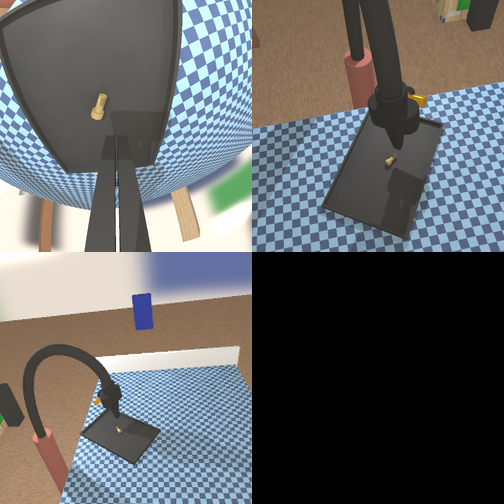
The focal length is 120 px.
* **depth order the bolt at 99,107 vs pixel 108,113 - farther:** pixel 108,113
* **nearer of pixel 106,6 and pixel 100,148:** pixel 106,6
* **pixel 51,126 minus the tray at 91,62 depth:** 0.05 m
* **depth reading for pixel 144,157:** 0.26 m
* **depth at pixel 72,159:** 0.23 m
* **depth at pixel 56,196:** 0.44 m
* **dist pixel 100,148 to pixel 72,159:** 0.07 m
